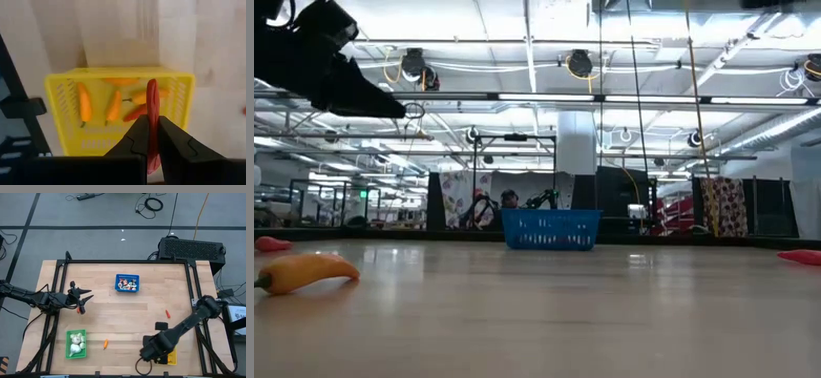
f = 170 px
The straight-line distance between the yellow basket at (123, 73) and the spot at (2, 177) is 392 mm.
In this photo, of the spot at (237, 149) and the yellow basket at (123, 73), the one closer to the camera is the yellow basket at (123, 73).
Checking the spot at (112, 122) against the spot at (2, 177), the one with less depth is the spot at (112, 122).
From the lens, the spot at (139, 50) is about 209 mm away.
